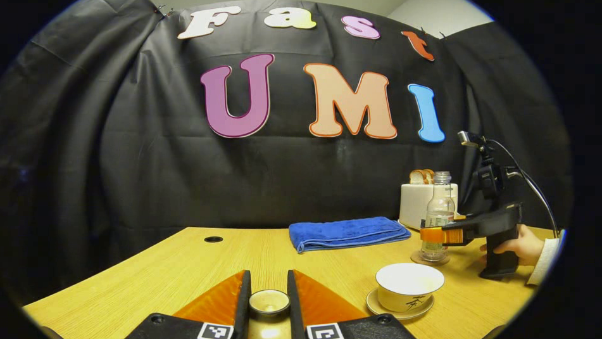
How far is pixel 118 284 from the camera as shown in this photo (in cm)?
16.2

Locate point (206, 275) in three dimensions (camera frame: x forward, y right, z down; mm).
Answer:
(271, -155, 205)

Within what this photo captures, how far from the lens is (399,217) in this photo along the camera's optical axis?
2.327 feet

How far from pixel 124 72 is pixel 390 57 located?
1.071 meters

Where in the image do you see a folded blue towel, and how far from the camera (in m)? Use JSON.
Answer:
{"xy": [347, 232], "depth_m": 0.543}

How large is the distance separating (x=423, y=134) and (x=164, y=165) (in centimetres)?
97.9

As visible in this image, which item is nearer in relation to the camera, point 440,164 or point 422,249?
point 422,249

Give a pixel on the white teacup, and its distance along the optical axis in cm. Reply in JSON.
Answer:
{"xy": [409, 285], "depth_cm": 16.7}

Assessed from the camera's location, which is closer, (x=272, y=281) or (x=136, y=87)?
(x=272, y=281)

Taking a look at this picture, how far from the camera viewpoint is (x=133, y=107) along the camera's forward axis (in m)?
0.474

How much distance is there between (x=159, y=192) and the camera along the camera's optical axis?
0.551 meters

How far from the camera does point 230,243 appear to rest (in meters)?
0.482

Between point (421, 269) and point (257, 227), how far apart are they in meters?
0.554

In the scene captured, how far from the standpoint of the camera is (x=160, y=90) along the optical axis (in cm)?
55.8

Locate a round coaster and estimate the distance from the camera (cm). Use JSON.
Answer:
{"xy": [429, 258], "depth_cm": 30.7}

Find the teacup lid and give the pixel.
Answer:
(269, 336)

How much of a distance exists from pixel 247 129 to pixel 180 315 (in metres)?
0.622

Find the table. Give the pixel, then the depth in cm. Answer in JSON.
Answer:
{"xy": [169, 275], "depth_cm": 24.2}

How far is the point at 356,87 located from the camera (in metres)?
0.693

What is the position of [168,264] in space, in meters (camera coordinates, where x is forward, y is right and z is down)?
(0.287, -0.250, 0.207)

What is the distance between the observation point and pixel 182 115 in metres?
0.600

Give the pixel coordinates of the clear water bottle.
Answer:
(438,216)

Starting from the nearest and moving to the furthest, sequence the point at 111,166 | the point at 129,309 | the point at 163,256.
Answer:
the point at 129,309, the point at 163,256, the point at 111,166
